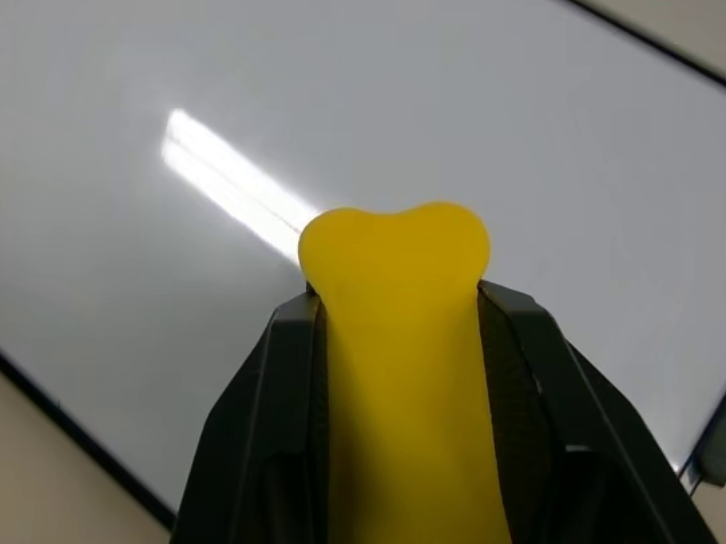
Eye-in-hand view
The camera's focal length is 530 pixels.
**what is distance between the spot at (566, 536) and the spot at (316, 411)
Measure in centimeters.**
3.5 centimeters

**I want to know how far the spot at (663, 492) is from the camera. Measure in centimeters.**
6.0 centimeters

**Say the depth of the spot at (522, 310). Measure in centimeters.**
8.2 centimeters

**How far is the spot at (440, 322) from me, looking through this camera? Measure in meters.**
0.096 meters

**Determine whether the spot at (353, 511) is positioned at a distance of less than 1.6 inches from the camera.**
No

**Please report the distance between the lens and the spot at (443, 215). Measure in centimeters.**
10.7 centimeters

